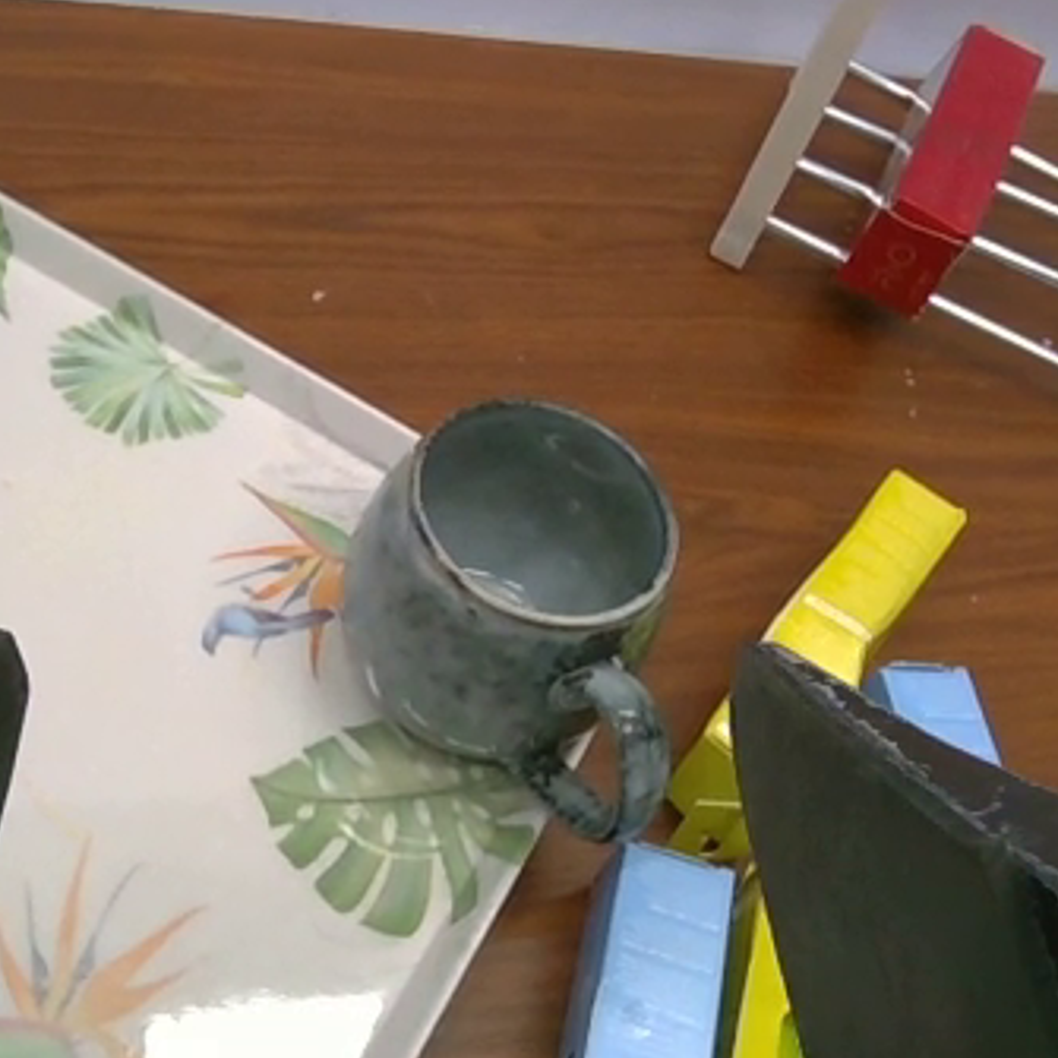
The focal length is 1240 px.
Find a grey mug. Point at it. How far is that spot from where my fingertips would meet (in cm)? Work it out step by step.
Where the fingertips would meet: pixel (371, 672), depth ≈ 14.8 cm
Grey mug: pixel (516, 551), depth ≈ 41.3 cm
Forward = object depth - fingertip depth = 41.3 - 14.8 = 26.5 cm
Right of the fingertips ≈ 3.4 cm
Down from the fingertips ≈ 0.3 cm
Straight-line distance = √(forward² + right² + down²) = √(26.5² + 3.4² + 0.3²) = 26.7 cm
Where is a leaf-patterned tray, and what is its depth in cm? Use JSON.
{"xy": [247, 892], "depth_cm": 34.9}
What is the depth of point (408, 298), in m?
0.525
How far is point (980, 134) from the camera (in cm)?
55.6
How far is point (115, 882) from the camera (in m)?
0.343
